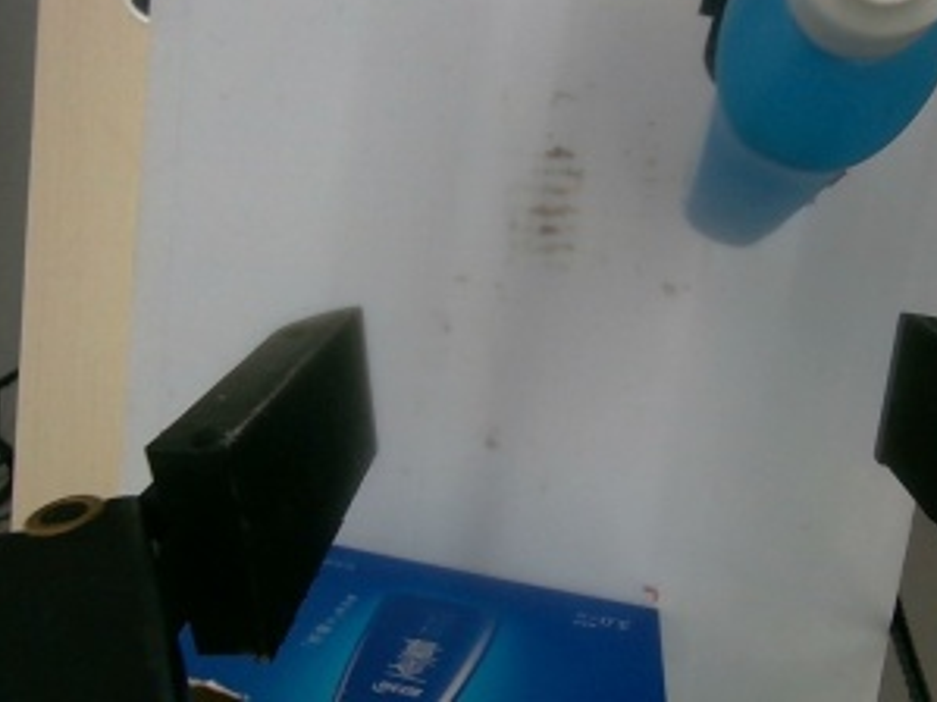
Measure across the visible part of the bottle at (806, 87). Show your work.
Real span: about 4.6 cm
Opposite edges: (715, 69), (915, 109)
Apparent span = sqrt((915 - 715)^2 + (109 - 69)^2) = 204 px
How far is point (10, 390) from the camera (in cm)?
116.0
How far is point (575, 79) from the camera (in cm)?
39.8
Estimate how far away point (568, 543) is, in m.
0.421
